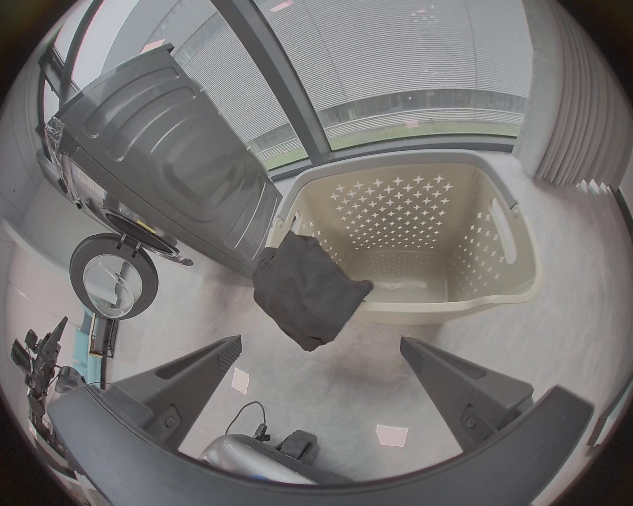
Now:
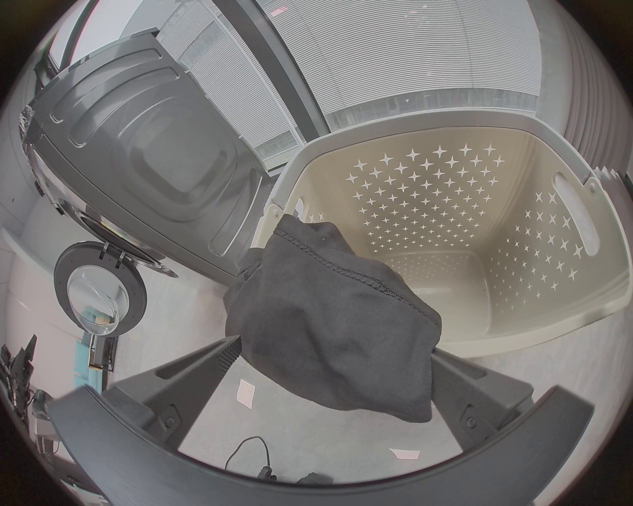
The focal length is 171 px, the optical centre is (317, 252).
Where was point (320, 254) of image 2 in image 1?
[303, 254]
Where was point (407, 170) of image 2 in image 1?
[375, 192]
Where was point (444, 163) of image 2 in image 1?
[402, 188]
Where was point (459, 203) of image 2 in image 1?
[419, 216]
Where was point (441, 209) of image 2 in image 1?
[404, 220]
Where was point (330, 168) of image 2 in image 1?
[318, 189]
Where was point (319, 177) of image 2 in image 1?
[310, 196]
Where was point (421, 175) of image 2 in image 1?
[385, 196]
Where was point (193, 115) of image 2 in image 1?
[209, 132]
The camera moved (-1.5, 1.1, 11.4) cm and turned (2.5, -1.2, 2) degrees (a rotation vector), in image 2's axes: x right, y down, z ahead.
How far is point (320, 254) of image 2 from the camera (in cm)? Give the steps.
In image 1: (303, 254)
Lens distortion: small
Corrected for the turn = (303, 254) rotated by (-2.5, 1.2, -2) degrees = (307, 262)
Parallax in x = 307 − 320 = -13 px
Pixels from centre = 307 − 317 = -10 px
Depth = (focal length × move right − pixels from centre × move ahead) ÷ parallax = (171 × (-1.5) − (-10) × 11.4) ÷ (-13) = (-256.5 − (-114)) ÷ (-13) = -142.5 ÷ (-13) = 11.0 cm
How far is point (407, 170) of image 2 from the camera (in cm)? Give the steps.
In image 1: (375, 192)
Lens distortion: too large to triangulate
Estimated depth ≈ 23.1 cm
